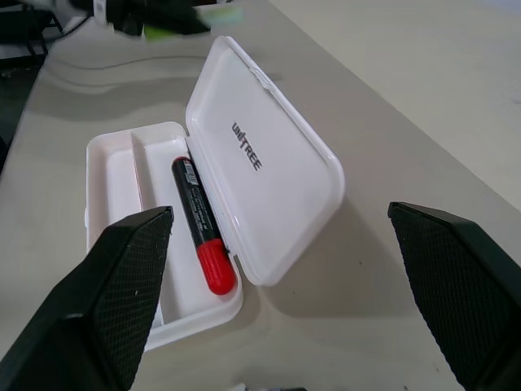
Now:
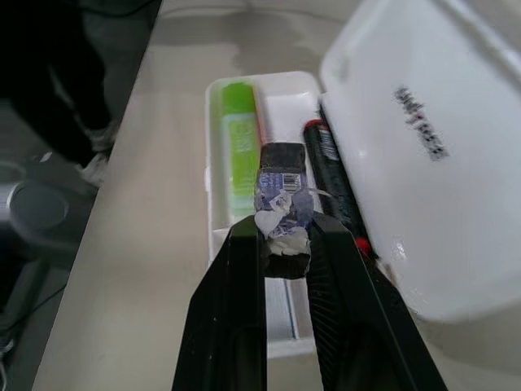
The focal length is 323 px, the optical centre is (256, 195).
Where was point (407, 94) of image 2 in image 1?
[237, 127]
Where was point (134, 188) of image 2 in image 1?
[20, 237]
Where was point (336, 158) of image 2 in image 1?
[197, 183]
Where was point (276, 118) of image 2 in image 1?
[153, 161]
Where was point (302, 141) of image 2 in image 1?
[175, 176]
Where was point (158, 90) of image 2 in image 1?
[45, 151]
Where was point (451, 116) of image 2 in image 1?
[259, 136]
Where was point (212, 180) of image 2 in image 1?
[93, 217]
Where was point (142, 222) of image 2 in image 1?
[27, 265]
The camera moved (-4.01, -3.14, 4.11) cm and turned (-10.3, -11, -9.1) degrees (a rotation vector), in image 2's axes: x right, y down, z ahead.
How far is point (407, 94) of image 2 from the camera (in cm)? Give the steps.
In image 1: (237, 127)
Lens distortion: small
With the camera's turn undone = (237, 127) rotated by (10.3, 11, 9.1) degrees = (317, 65)
Disparity in x = 317 - 407 = -90 px
Pixels from centre = 317 - 256 = 61 px
Depth = (focal length * move right - pixels from centre * move ahead) / disparity = (323 * (-4.01) - 61 * 4.11) / (-90) = (-1295.23 - 250.71) / (-90) = -1545.94 / (-90) = 17.2 cm
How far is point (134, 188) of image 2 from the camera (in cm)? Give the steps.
In image 1: (20, 237)
Lens distortion: small
With the camera's turn undone = (20, 237) rotated by (10.3, 11, 9.1) degrees = (105, 148)
Disparity in y = 148 - 188 = -40 px
Pixels from centre = 148 - 195 = -47 px
Depth = (focal length * move down - pixels from centre * move ahead) / disparity = (323 * (-3.14) - (-47) * 4.11) / (-40) = (-1014.22 - (-193.17)) / (-40) = -821.05 / (-40) = 20.5 cm
